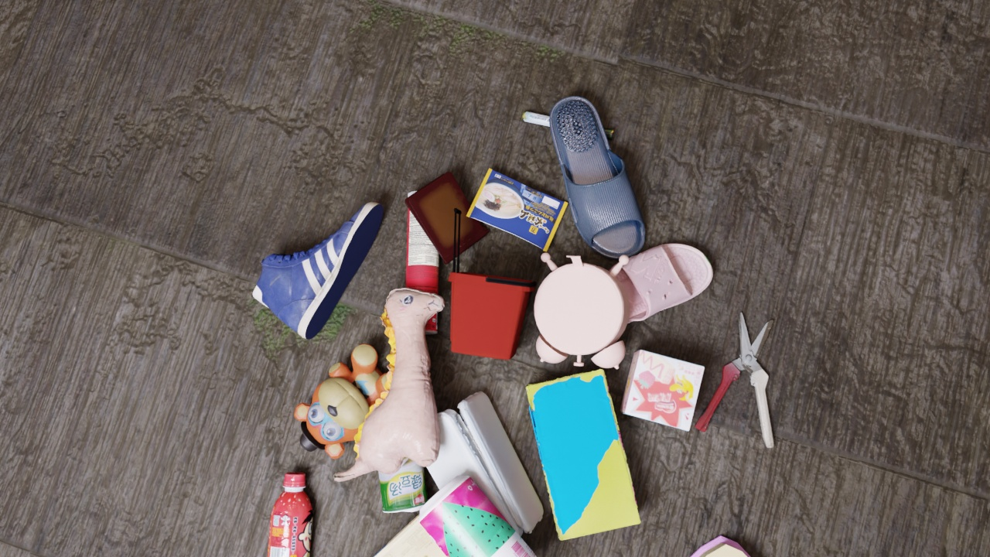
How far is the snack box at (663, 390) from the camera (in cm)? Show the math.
Endpoints: (627, 380), (698, 397)
Real size ≈ 10.5 cm
Size in the image = √((698 - 627)² + (397 - 380)²) = 73 px
Focal length ≈ 710 px
Depth = focal length · real size / size in the image = 710 · 10.5 / 73 = 102.1 cm
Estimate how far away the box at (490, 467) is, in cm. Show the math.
Endpoints: (463, 399), (530, 533)
Real size ≈ 21.3 cm
Size in the image = √((530 - 463)² + (533 - 399)²) = 150 px
Depth = focal length · real size / size in the image = 710 · 21.3 / 150 = 100.8 cm
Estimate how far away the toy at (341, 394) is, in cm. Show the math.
Endpoints: (378, 355), (300, 442)
Real size ≈ 17.3 cm
Size in the image = √((378 - 300)² + (442 - 355)²) = 117 px
Depth = focal length · real size / size in the image = 710 · 17.3 / 117 = 105.0 cm
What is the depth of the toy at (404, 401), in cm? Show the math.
Endpoints: (436, 295), (383, 473)
Real size ≈ 26.1 cm
Size in the image = √((436 - 383)² + (473 - 295)²) = 186 px
Depth = focal length · real size / size in the image = 710 · 26.1 / 186 = 99.6 cm
